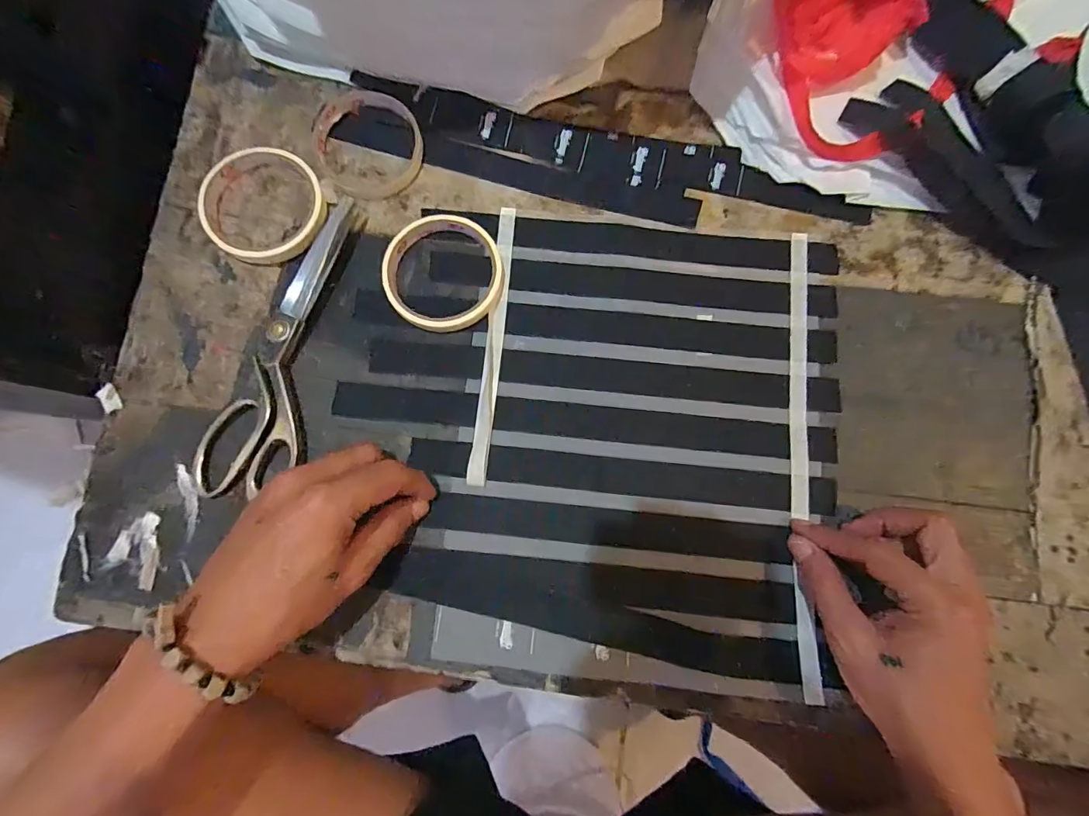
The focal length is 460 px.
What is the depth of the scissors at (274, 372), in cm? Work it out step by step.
Opposite edges: (355, 209), (197, 493)
True size across the view ~ 23.5 cm
Size in the image = sqrt((355 - 197)**2 + (493 - 209)**2) = 325 px
Distance from the camera = focal length * true size / size in the image = 460 * 23.5 / 325 = 33.3 cm
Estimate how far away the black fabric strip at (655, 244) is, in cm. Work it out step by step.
Opposite edges: (515, 231), (839, 260)
True size across the view ~ 25.4 cm
Size in the image = sqrt((839 - 515)**2 + (260 - 231)**2) = 325 px
Distance from the camera = focal length * true size / size in the image = 460 * 25.4 / 325 = 36.0 cm
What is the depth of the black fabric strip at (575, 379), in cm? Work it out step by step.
Opposite edges: (370, 353), (839, 397)
True size across the view ~ 34.8 cm
Size in the image = sqrt((839 - 370)**2 + (397 - 353)**2) = 471 px
Distance from the camera = focal length * true size / size in the image = 460 * 34.8 / 471 = 34.0 cm
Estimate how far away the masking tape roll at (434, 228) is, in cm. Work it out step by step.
Opposite edges: (380, 271), (504, 272)
True size across the view ~ 9.3 cm
Size in the image = sqrt((504 - 380)**2 + (272 - 271)**2) = 124 px
Distance from the camera = focal length * true size / size in the image = 460 * 9.3 / 124 = 34.5 cm
